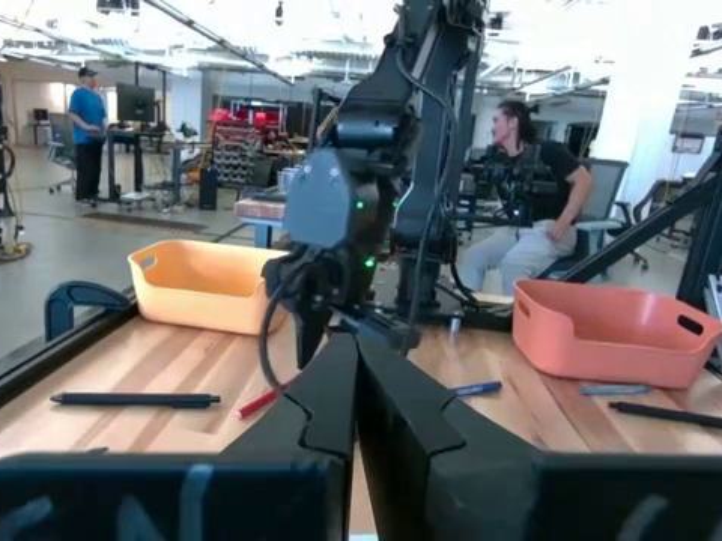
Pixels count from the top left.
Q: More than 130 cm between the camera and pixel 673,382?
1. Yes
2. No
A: 2
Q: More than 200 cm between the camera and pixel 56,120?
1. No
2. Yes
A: 2
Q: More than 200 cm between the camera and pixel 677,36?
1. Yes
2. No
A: 1
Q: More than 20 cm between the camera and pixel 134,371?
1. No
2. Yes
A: 2
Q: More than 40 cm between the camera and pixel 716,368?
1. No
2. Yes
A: 2
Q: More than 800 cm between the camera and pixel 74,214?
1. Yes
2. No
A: 2
